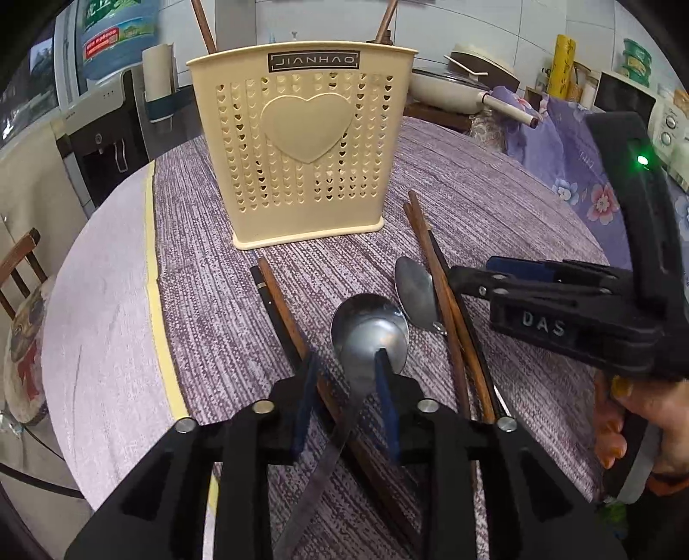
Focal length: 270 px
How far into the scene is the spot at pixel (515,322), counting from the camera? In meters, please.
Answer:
0.093 m, roughly.
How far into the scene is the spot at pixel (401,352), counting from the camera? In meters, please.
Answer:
0.145 m, roughly.
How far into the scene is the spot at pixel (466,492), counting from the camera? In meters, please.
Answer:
0.042 m, roughly.
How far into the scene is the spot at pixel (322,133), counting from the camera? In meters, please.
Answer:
0.147 m, roughly.
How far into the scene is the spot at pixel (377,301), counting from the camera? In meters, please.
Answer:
0.154 m, roughly.
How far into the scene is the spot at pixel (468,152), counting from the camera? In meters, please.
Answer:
0.396 m, roughly.
